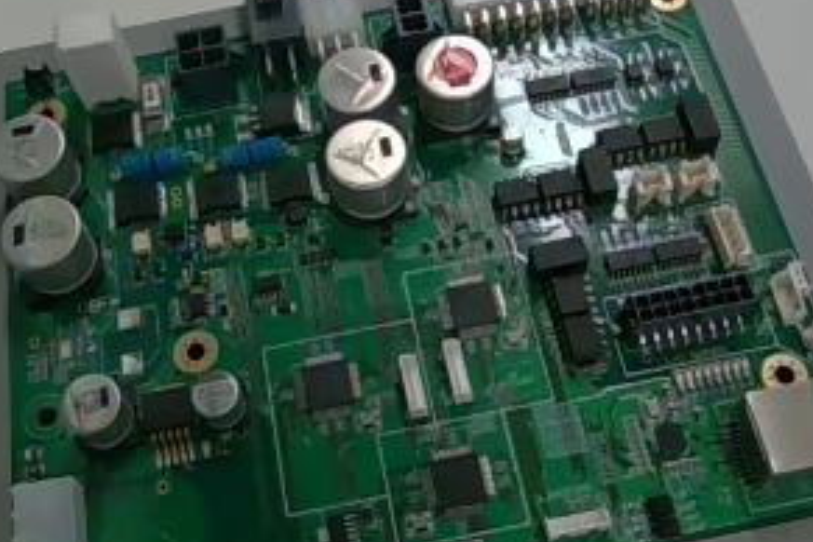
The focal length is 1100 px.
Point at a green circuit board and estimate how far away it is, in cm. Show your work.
Position in the image: (328, 476)
Opposite edges: (9, 376), (786, 226)
Size in pixels = √((786 − 9)² + (376 − 226)²) = 791 px
True size ≈ 17.2 cm
Distance from the camera = focal length × true size / size in pixels = 1100 × 17.2 / 791 = 23.9 cm
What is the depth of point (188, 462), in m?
0.23
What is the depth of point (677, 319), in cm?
22.5
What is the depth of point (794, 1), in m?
0.44
